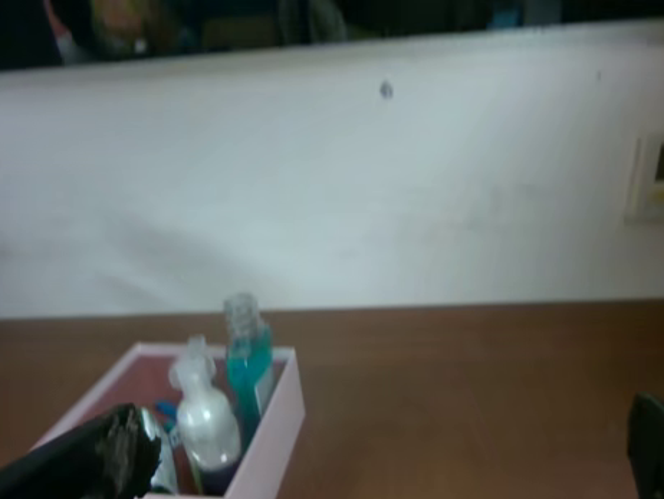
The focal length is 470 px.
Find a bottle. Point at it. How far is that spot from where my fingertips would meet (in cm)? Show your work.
Where the fingertips would meet: pixel (365, 428), depth ≈ 9.5 cm
Bottle: pixel (206, 422), depth ≈ 37.2 cm
Ahead = object depth − fingertip depth = 37.2 − 9.5 = 27.7 cm
Right of the fingertips ≈ -12.8 cm
Down from the fingertips ≈ 9.7 cm
Total distance = √(ahead² + right² + down²) = √(27.7² + (-12.8)² + 9.7²) = 32.0 cm
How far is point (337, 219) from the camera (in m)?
0.711
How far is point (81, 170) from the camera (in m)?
0.703
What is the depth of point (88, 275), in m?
0.778
